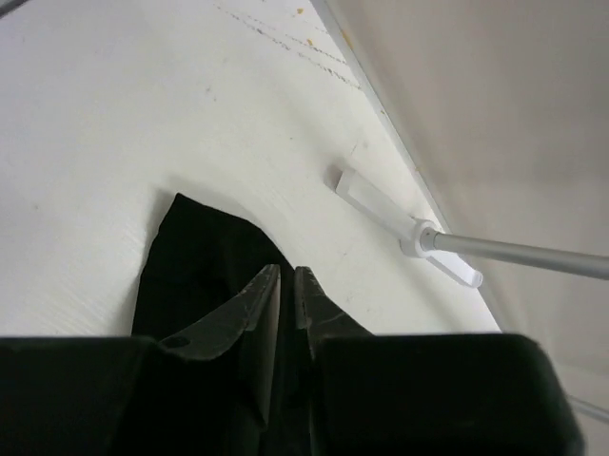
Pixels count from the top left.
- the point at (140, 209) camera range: 31.7 centimeters
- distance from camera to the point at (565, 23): 32.4 centimeters
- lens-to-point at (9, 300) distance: 26.6 centimeters
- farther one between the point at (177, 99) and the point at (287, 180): the point at (287, 180)
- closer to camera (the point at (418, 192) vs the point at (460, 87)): the point at (460, 87)
